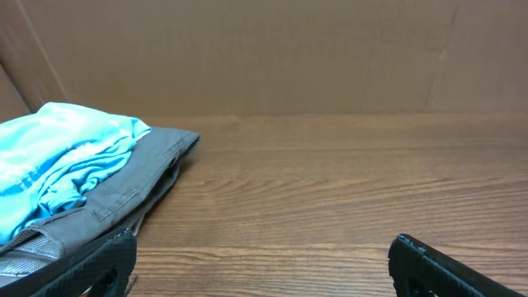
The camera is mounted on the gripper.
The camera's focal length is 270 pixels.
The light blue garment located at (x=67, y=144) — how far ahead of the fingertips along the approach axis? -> The light blue garment located at (x=67, y=144) lies ahead of the gripper tips, along the gripper axis, by 20.8 centimetres.
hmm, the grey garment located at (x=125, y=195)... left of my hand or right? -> The lateral correction needed for the grey garment located at (x=125, y=195) is to the left.
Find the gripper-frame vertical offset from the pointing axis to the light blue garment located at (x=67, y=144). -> For the arm to point straight at the light blue garment located at (x=67, y=144), its up/down shift in the tool frame is 5.9 centimetres down.
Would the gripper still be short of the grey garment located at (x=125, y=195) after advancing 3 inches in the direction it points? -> yes
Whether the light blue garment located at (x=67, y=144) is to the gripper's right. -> no
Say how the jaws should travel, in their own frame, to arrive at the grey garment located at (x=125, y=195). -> In the end effector's own frame, reaching the grey garment located at (x=125, y=195) takes a move of 15.0 centimetres left, 9.8 centimetres down and 16.5 centimetres forward.
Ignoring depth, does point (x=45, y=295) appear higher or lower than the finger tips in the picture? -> Point (x=45, y=295) is lower in the picture.
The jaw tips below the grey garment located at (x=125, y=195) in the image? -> Yes.
